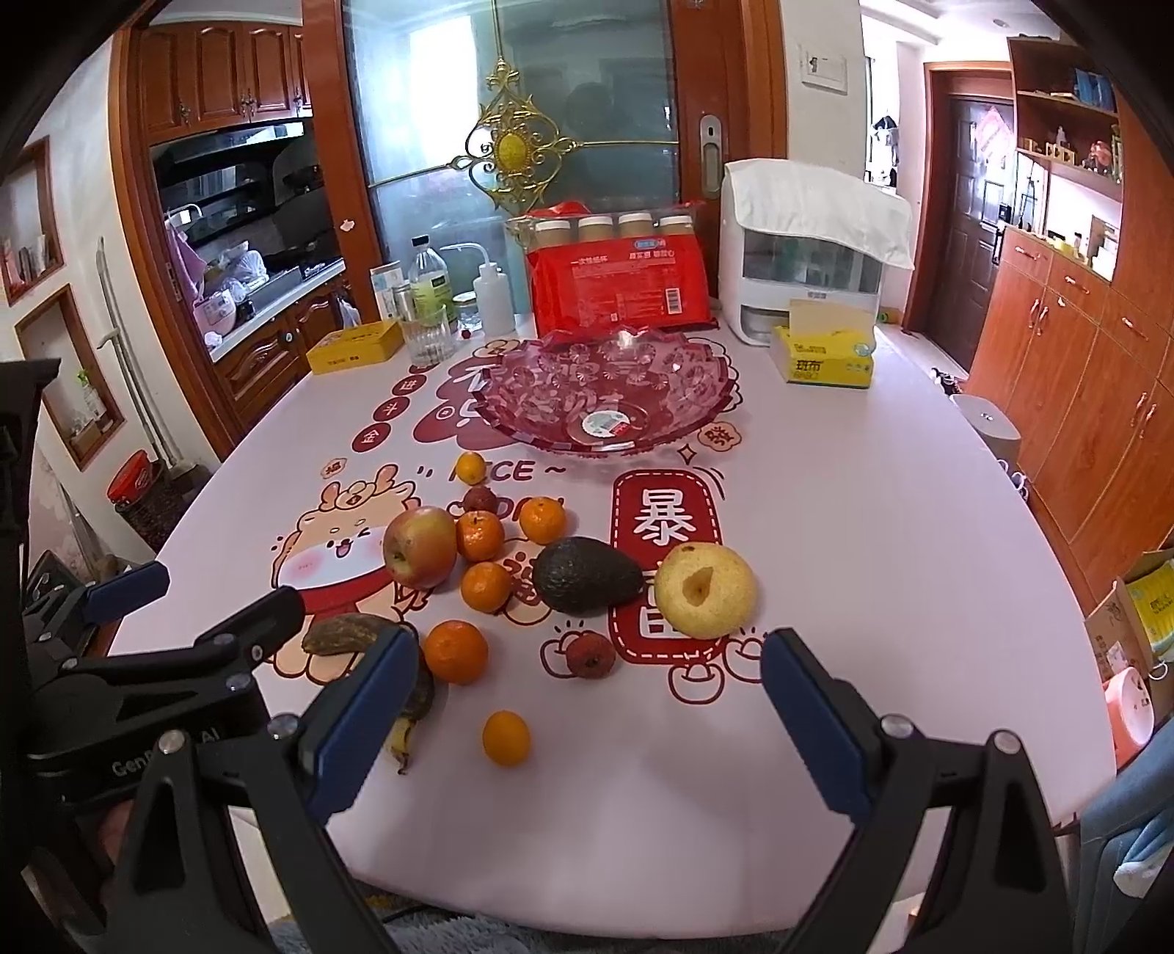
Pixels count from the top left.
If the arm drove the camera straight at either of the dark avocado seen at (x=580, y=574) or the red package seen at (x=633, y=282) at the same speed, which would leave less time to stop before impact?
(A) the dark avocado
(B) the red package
(A) the dark avocado
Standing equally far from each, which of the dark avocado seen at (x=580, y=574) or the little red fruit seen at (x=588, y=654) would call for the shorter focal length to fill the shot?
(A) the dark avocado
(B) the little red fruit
(A) the dark avocado
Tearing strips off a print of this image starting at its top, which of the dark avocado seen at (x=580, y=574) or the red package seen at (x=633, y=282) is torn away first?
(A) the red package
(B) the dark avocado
(A) the red package
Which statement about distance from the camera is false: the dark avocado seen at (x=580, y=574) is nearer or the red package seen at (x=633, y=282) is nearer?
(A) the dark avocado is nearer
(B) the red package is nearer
(B) the red package is nearer
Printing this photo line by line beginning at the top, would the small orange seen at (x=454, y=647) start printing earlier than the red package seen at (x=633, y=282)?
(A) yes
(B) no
(B) no
